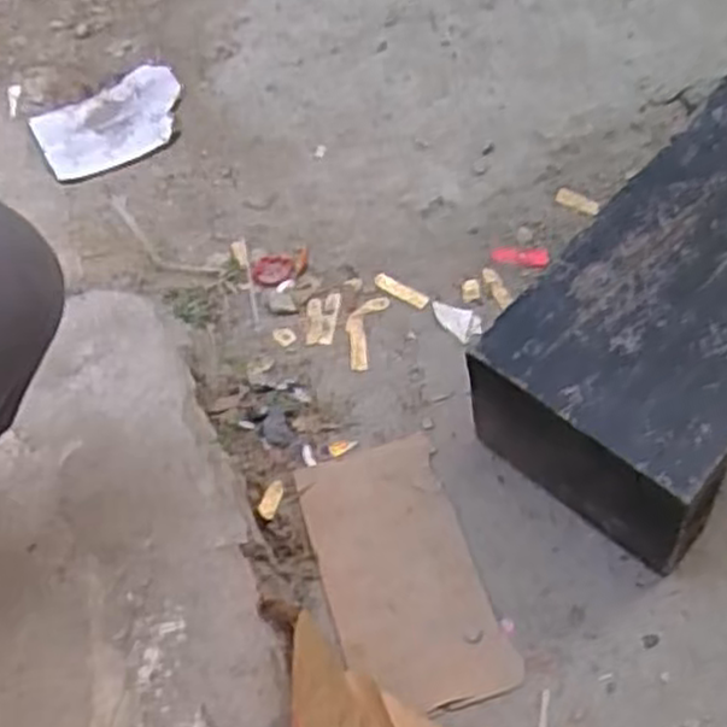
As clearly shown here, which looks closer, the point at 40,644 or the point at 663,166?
the point at 40,644

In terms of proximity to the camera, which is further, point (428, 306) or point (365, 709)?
point (428, 306)

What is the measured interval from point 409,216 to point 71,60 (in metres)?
0.490

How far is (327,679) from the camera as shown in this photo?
1.914ft

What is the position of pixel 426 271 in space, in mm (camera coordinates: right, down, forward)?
(63, -92, 908)

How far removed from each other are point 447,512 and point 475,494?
2.9 centimetres

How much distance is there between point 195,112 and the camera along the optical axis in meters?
1.043

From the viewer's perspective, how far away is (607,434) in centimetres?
61.1

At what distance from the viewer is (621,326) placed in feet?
2.147

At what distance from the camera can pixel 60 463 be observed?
72.4cm

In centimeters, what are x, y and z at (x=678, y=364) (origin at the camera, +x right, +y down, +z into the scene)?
(22.4, 0.1, 63.1)

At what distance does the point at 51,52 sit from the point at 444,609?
2.746 feet

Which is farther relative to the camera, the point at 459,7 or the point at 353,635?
the point at 459,7

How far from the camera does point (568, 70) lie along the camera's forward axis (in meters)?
0.944

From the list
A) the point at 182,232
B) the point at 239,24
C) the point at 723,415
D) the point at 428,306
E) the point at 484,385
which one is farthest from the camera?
the point at 239,24

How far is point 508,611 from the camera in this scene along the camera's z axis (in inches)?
27.40

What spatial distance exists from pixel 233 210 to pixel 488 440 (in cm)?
39.3

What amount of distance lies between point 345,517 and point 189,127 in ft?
1.684

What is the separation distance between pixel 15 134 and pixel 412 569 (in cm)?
67.5

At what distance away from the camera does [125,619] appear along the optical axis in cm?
61.4

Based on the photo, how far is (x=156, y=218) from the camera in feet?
3.224

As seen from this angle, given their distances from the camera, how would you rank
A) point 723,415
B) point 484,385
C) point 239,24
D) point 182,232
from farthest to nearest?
point 239,24 → point 182,232 → point 484,385 → point 723,415

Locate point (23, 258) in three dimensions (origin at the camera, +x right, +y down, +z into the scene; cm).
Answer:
(-18.6, -5.8, 51.8)
